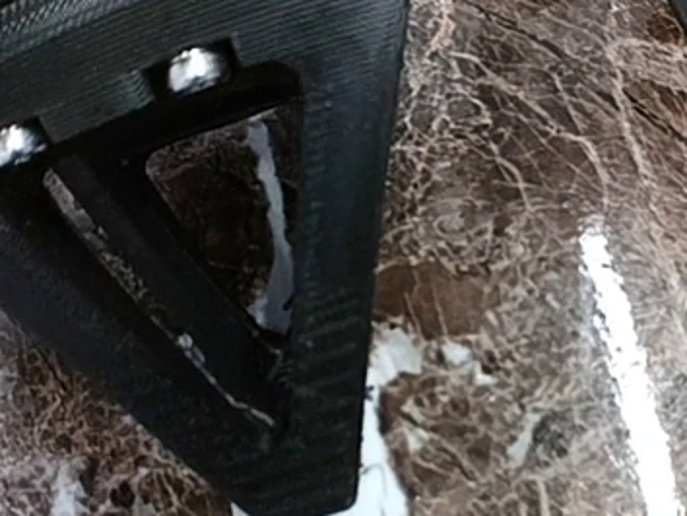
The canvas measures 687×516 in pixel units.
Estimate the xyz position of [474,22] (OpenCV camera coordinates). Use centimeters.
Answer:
(3.3, -6.3, 16.6)

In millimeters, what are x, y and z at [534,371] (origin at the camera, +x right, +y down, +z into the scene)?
(38, 22, 127)

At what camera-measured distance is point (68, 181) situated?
0.08 m

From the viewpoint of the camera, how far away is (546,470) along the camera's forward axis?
0.390 ft

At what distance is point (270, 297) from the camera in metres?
0.14

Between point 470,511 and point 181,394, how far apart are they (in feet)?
0.22

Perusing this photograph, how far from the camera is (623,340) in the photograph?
12.7 cm

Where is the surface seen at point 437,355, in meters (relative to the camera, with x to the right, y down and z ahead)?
(0.019, 0.020, 0.132)

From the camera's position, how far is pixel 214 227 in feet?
0.50

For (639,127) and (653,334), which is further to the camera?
(639,127)

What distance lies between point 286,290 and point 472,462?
53mm

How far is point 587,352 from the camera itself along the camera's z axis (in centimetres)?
12.7

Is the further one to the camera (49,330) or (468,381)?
(468,381)

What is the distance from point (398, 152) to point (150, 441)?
0.277ft

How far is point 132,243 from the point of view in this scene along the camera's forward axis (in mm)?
87

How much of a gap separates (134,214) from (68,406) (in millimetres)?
74

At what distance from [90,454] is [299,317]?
84 mm

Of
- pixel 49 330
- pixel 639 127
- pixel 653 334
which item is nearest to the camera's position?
pixel 49 330

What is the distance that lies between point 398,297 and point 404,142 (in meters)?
0.04

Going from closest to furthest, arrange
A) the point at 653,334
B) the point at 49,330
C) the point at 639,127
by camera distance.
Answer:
the point at 49,330 < the point at 653,334 < the point at 639,127

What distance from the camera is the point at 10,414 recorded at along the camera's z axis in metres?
0.14

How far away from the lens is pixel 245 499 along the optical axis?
0.289 ft

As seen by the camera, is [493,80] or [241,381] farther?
[493,80]
